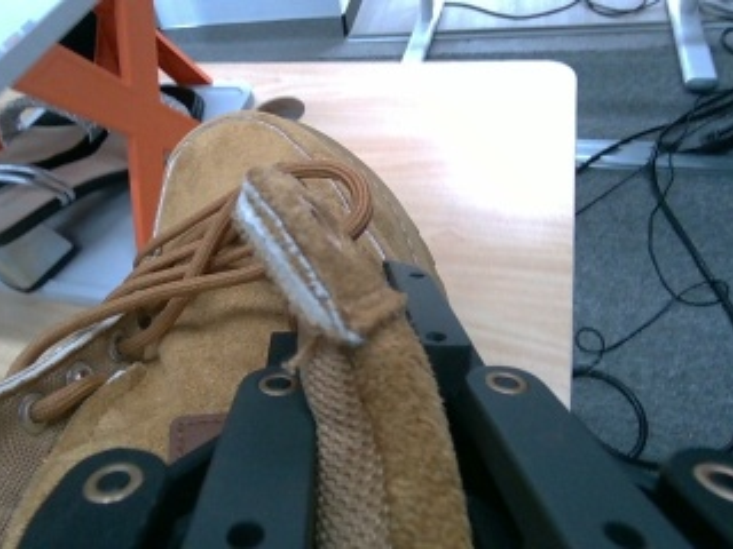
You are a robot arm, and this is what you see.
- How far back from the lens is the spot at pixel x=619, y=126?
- Approx. 130.5 centimetres.
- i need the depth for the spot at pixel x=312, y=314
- Approx. 7.7 centimetres.
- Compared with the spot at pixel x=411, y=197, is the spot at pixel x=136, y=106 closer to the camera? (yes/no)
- Yes.
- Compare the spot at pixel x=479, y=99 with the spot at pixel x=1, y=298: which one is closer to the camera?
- The spot at pixel x=1, y=298.
